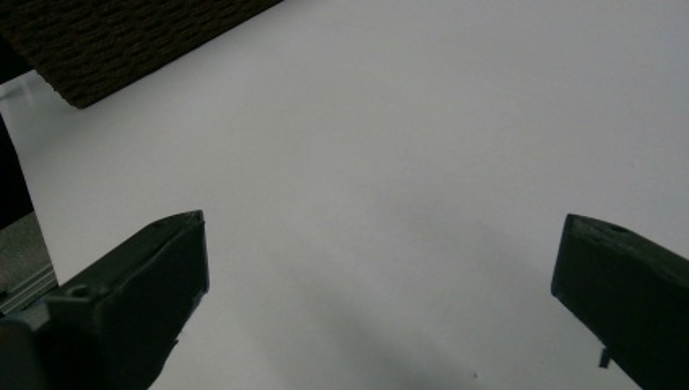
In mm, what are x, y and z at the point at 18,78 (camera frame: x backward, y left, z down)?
(-460, 426, -152)

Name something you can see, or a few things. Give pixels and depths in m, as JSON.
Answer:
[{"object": "basket", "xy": [122, 39], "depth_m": 0.345}]

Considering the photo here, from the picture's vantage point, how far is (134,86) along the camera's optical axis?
365mm

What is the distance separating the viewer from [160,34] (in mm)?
362

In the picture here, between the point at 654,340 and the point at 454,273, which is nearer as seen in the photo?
the point at 654,340

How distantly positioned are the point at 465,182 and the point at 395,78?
0.389ft

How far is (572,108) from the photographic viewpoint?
213mm

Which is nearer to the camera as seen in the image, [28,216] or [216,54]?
[216,54]

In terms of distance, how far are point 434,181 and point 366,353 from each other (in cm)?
10.0

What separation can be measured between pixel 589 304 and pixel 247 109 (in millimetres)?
272

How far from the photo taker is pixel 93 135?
32.2 centimetres

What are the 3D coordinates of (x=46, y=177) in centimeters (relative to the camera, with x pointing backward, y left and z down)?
(-29.4, 25.0, -1.4)

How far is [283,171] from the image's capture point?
0.23 meters

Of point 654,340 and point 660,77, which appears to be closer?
point 654,340

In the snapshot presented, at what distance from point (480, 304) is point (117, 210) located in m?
0.24

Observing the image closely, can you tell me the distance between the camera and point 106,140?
12.27 inches

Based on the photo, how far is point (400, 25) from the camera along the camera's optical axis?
0.33 meters

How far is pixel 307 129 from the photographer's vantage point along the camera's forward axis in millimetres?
259
